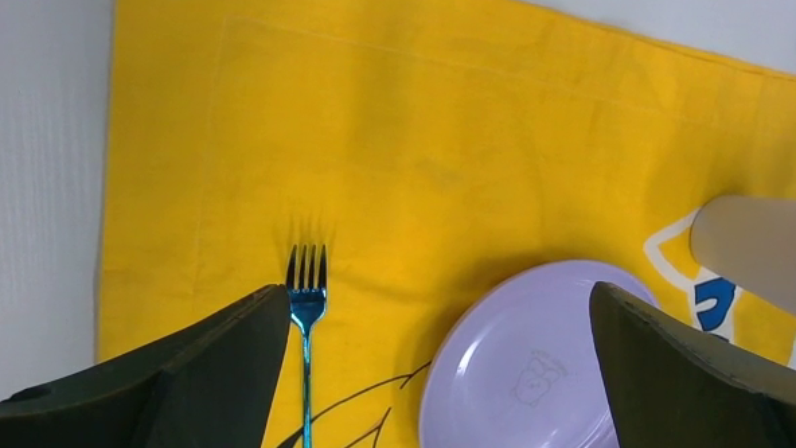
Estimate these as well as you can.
Input: How far in front of the tool tip does the plate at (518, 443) sit along the gripper's pointing direction, ignoring sideways offset? Reply in plain English.
Output: Close to 46mm.
Input: On which side, left or right, of the fingers is the fork? Reply in plain English.
Output: Going by the photo, left.
Input: Does the plate appear on the right-hand side relative to the gripper? Answer yes or no.
Output: Yes
Input: Find: distance between gripper tips and the beige paper cup. Reply in plain English.
Output: roughly 278mm
Input: Along the gripper's forward direction, how far do the fingertips have left to the fork? Reply in plain English.
Output: Estimated 84mm.
